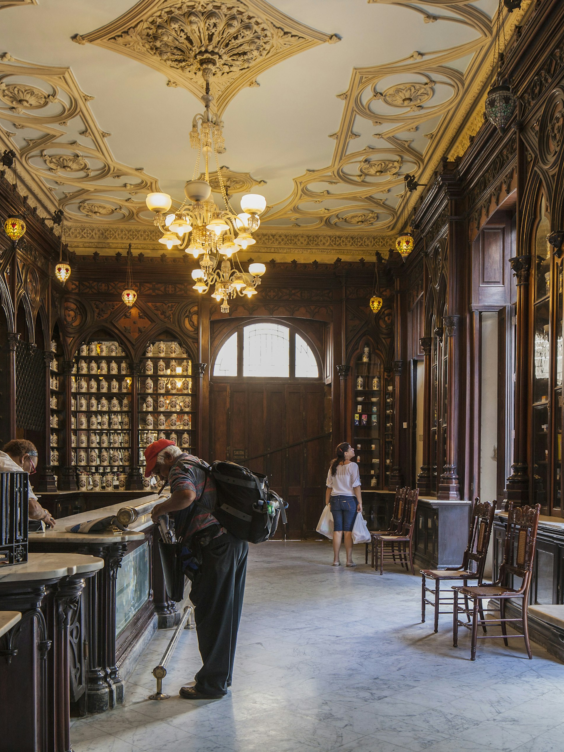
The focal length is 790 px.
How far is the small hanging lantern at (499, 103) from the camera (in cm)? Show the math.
Endpoints: (503, 81), (502, 132)
Physical span: about 35.5 cm
Span in pixels = sqrt((503 - 502)^2 + (132 - 81)^2) = 51 px
Depth = focal length * physical span / span in pixels = 790 * 35.5 / 51 = 549.9 cm
